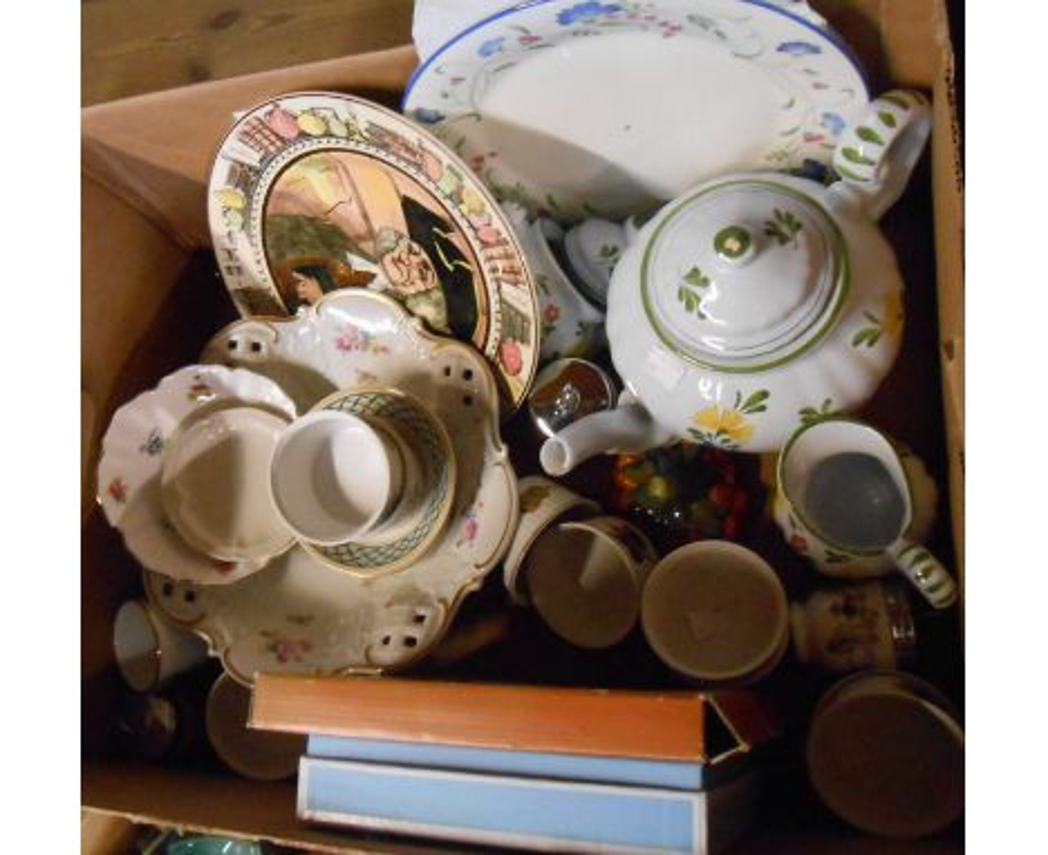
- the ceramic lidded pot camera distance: 0.704 m.
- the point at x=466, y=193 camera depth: 0.819 m.
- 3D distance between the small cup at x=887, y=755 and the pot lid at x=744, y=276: 0.266 m.
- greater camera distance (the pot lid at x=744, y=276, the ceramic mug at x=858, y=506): The ceramic mug.
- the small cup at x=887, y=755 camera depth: 0.797 m.
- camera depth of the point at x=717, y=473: 0.862 m.
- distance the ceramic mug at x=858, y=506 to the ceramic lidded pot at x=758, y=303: 0.158 m.
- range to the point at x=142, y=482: 0.911 m.
